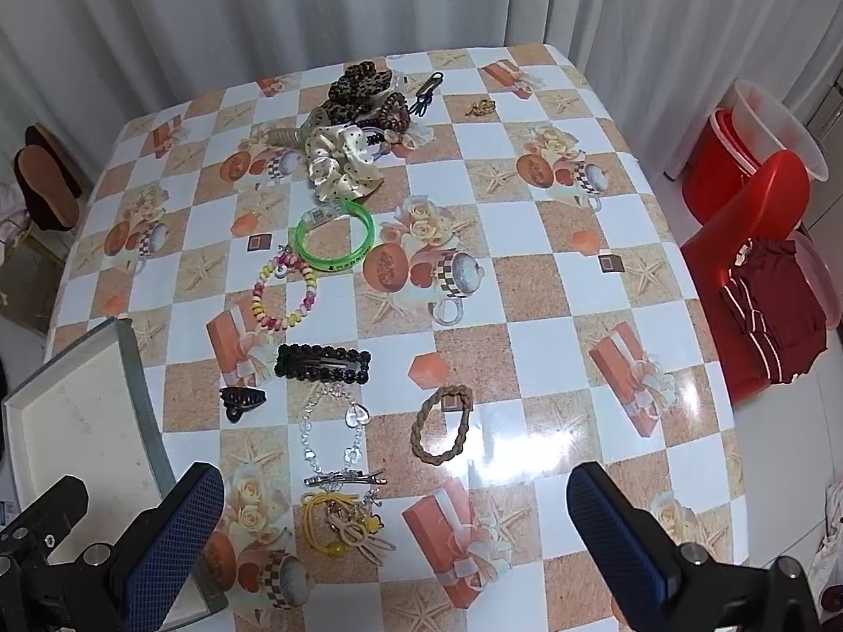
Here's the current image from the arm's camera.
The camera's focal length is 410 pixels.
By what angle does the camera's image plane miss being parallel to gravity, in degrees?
66°
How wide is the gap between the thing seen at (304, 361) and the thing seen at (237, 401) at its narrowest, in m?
0.020 m
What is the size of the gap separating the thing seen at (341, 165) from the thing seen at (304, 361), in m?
0.147 m
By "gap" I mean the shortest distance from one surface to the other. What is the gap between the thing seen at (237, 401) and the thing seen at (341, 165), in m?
0.195 m
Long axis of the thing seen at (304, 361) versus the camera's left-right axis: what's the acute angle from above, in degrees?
5°
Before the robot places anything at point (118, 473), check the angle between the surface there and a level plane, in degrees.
3°
